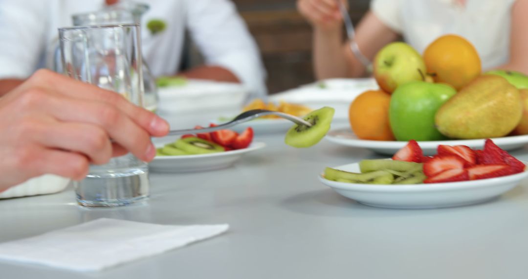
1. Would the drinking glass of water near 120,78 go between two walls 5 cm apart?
Nope
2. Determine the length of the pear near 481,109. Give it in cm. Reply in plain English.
The physical length of the pear near 481,109 comes to roughly 9.0 cm.
